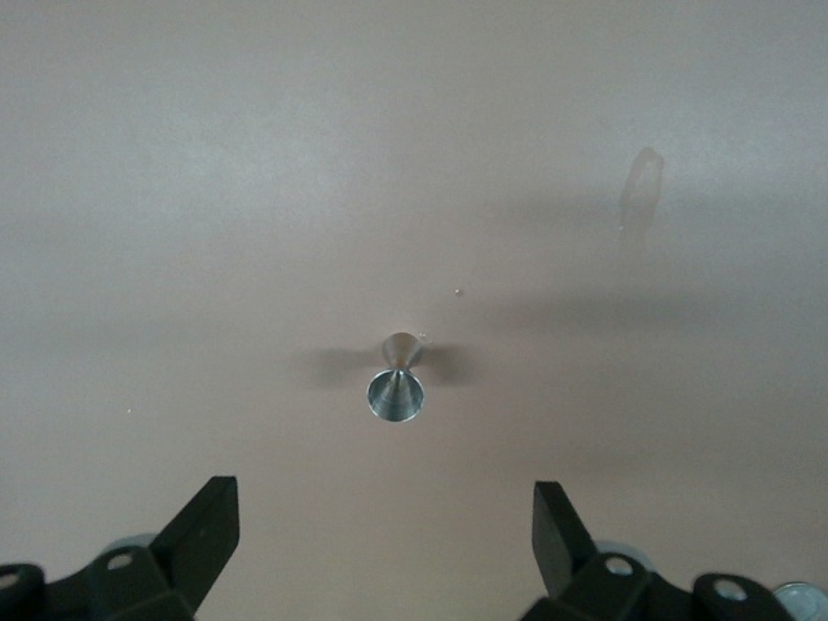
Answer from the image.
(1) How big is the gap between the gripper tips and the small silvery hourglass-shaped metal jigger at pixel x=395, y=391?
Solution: 28.1 centimetres.
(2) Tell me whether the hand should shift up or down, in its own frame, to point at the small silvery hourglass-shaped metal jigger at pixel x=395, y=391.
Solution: Down.
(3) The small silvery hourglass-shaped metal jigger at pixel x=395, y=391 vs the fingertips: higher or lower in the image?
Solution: Higher.
